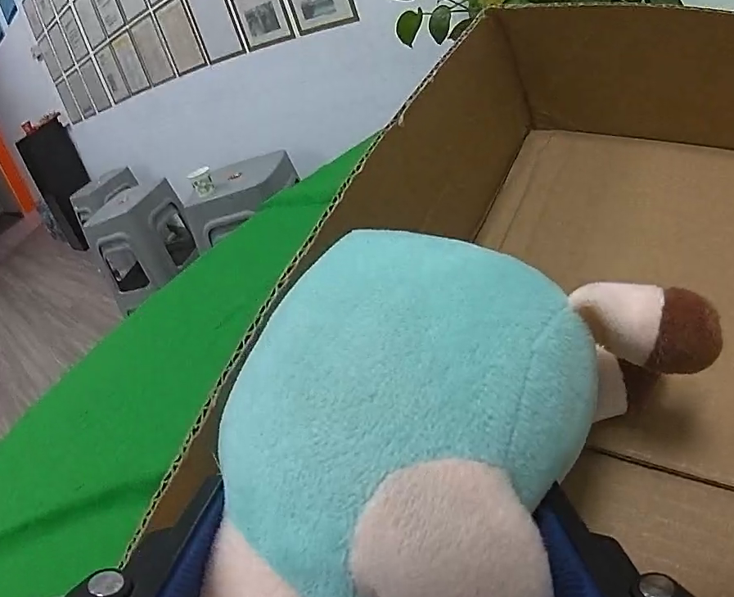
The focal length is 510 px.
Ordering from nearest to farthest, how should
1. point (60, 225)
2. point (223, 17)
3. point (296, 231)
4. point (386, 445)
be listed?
point (386, 445) < point (296, 231) < point (223, 17) < point (60, 225)

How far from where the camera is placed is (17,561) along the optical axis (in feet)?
0.826

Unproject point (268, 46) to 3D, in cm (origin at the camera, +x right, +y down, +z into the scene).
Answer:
(-31.7, -82.1, 146.6)

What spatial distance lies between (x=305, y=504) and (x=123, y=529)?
236mm

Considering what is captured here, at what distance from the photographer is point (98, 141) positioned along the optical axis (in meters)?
2.627

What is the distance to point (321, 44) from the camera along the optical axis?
1359mm

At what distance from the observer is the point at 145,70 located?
191.0cm

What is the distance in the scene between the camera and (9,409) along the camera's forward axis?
1624 millimetres

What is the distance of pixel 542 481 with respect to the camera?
9.4 centimetres

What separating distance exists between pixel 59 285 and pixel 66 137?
3.416 feet

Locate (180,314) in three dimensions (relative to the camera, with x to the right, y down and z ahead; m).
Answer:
(-0.169, 0.012, 0.434)

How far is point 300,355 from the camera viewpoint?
10.4 centimetres

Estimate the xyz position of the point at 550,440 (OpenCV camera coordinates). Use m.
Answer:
(0.038, 0.029, 0.095)

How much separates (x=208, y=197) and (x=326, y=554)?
1.423 m

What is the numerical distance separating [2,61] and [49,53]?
1121 millimetres

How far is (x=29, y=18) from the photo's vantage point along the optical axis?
7.298ft

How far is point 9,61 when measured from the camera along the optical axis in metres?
2.735

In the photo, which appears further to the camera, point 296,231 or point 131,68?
point 131,68

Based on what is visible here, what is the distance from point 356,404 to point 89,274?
2778 mm

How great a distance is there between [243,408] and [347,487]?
0.031 metres

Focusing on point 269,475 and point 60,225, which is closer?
point 269,475

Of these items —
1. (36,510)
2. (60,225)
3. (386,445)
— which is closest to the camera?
(386,445)

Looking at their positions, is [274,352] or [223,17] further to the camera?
[223,17]
